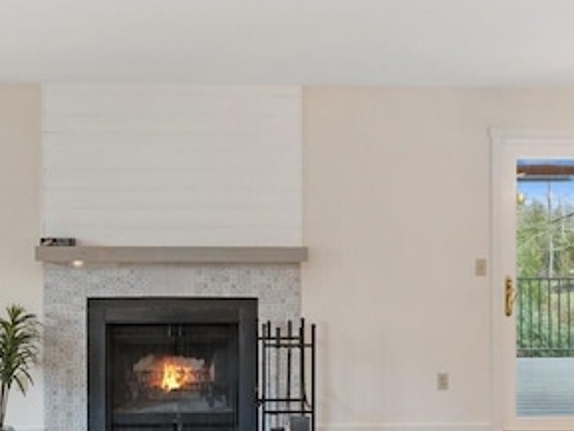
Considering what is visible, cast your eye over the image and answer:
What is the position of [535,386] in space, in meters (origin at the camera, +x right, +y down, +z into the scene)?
(1.76, 1.24, 4.97)

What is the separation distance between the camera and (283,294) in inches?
182

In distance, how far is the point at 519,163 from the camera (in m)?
5.01

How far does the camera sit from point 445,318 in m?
4.79

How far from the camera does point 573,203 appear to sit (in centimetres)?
506

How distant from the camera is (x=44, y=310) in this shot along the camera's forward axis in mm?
4353

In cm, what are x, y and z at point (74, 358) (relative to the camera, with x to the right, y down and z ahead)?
(-147, 99, 436)

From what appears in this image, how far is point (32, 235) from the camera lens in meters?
4.36

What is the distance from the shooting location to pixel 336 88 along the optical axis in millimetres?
4777

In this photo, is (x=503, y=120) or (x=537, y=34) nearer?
(x=537, y=34)

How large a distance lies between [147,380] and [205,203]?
133 cm

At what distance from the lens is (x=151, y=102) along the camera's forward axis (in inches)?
178

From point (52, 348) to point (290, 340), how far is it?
164cm

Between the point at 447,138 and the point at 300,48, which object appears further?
the point at 447,138

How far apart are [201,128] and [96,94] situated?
766mm

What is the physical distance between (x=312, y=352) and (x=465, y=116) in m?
2.00

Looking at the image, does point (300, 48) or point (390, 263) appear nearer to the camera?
point (300, 48)

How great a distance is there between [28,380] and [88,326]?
1.78 ft

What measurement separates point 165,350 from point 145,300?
15.5 inches

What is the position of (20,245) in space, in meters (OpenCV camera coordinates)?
(-1.84, 0.21, 4.35)

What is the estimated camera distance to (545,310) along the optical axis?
497 centimetres
